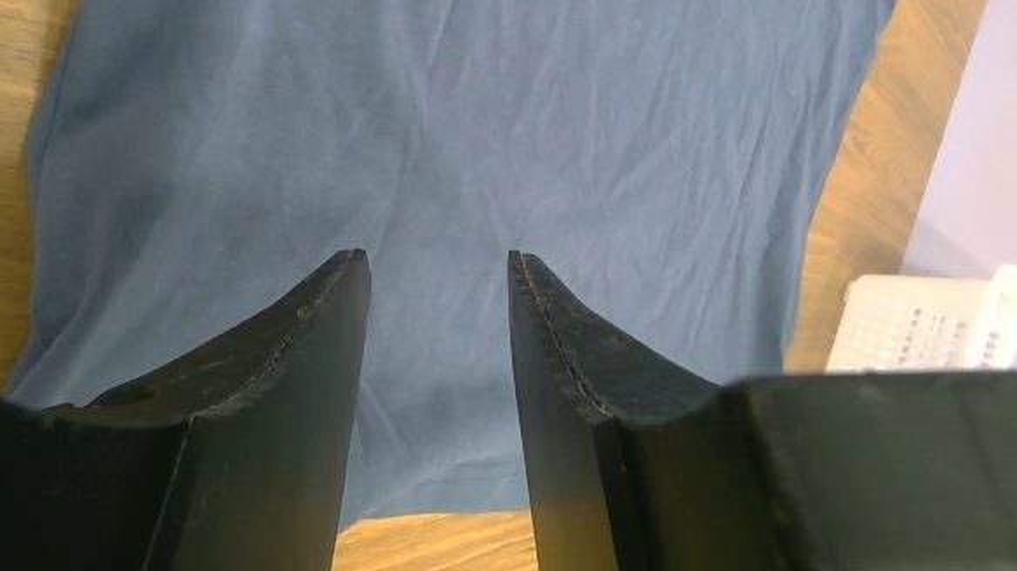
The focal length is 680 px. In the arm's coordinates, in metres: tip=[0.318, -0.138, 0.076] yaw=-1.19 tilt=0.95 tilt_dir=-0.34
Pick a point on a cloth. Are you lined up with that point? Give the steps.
Cloth: pixel (446, 16)
Where the gripper would land if lowered straight down: (288, 209)
Error right in the picture ≈ 0.058 m
Error up in the picture ≈ 0.054 m
Picture right, in the arm's axes = (cos(yaw), sin(yaw)) = (cos(-1.19), sin(-1.19)) = (0.372, -0.928)
Picture up, in the arm's axes = (-sin(yaw), cos(yaw)) = (0.928, 0.372)
Move = error right × picture right + error up × picture up = 0.058 × (0.372, -0.928) + 0.054 × (0.928, 0.372) = (0.072, -0.034) m
Target = tip + move = (0.318, -0.138) + (0.072, -0.034) = (0.390, -0.172) m
Length of the move = √(0.072² + (-0.034)²) = 0.080 m
Lined up (within 0.02 m)? 0.080 ≥ 0.02, so no
